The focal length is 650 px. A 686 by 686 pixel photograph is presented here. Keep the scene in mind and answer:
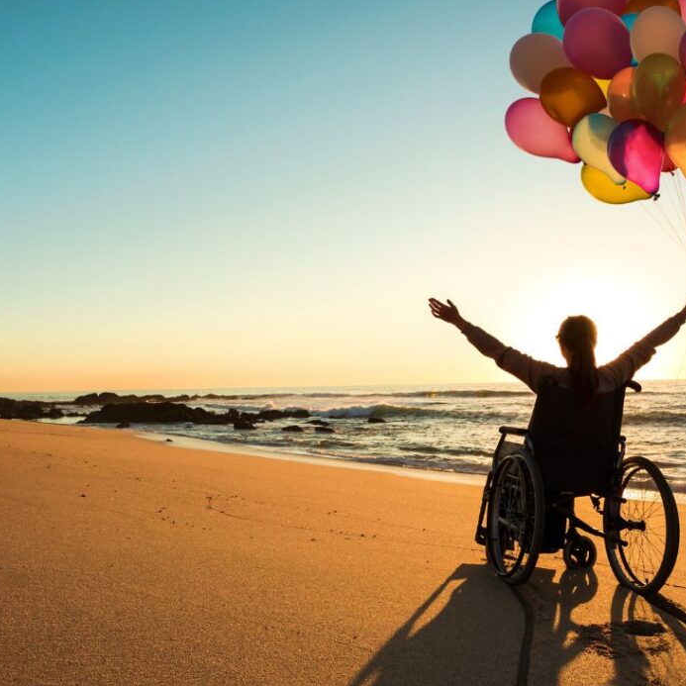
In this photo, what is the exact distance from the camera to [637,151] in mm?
4601

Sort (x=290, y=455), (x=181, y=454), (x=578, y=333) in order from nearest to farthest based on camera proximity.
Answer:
(x=578, y=333) → (x=181, y=454) → (x=290, y=455)

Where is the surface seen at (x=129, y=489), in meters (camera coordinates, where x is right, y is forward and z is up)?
(-2.04, 5.89, -1.40)

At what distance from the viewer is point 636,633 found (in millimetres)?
3072

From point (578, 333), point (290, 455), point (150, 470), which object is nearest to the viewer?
point (578, 333)

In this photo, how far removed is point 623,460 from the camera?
12.9 ft

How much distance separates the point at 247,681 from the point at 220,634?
0.43m

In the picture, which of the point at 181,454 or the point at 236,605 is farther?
the point at 181,454

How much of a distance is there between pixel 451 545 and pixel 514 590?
119 centimetres

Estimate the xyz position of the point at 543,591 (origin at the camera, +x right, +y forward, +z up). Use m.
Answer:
(1.14, 3.73, -1.43)

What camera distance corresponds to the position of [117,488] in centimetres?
586

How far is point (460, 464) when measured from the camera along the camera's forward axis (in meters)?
12.5

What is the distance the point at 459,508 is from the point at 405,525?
4.48 ft

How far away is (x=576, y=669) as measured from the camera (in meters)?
2.58

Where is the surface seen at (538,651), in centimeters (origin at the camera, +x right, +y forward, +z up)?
(82, 276, -132)

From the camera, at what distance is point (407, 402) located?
53602 mm

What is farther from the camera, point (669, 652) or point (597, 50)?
point (597, 50)

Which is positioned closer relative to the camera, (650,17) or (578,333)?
(578,333)

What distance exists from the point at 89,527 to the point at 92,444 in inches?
299

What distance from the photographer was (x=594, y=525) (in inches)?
270

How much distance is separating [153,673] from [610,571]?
3194mm

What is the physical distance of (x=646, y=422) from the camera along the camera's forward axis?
24.6m

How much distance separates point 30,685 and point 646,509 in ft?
12.8
